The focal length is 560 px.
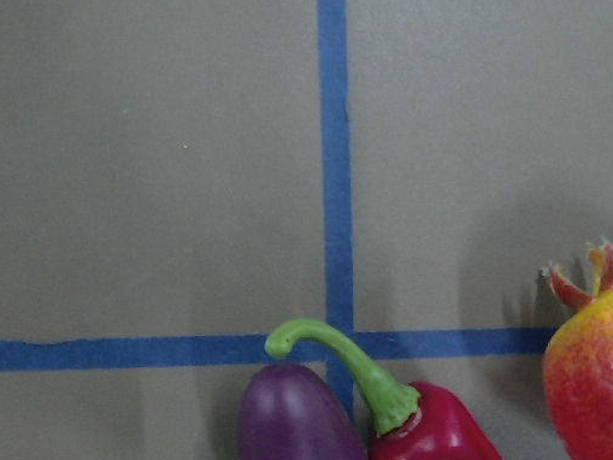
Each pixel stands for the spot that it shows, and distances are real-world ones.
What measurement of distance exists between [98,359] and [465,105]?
15.4cm

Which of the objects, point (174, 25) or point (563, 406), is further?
point (174, 25)

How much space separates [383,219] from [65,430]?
12.7cm

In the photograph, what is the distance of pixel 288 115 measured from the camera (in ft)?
0.636

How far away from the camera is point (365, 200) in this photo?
19.6cm

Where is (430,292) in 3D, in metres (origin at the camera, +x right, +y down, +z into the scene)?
(0.044, 0.022, 0.198)

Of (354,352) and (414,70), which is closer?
(354,352)

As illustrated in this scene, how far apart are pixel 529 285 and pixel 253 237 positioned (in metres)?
0.102

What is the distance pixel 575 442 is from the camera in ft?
0.518

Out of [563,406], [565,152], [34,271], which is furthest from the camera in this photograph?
[565,152]

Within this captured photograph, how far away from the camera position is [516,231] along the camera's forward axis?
7.97 inches

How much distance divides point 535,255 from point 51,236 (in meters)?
0.168

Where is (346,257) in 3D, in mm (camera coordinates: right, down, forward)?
(14, 10, 195)

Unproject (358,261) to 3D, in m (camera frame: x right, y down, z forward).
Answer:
(0.018, 0.011, 0.195)

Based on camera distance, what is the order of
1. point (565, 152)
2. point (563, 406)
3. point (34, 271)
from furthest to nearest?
point (565, 152), point (34, 271), point (563, 406)

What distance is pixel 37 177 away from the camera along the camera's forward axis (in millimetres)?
183

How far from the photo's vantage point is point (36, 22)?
18.5 cm

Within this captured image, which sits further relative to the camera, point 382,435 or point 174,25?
point 174,25

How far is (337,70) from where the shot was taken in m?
0.196

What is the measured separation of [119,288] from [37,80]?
72 millimetres

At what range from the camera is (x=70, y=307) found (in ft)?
0.602

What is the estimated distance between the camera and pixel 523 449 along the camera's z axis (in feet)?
0.658

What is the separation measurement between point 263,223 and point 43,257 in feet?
0.233
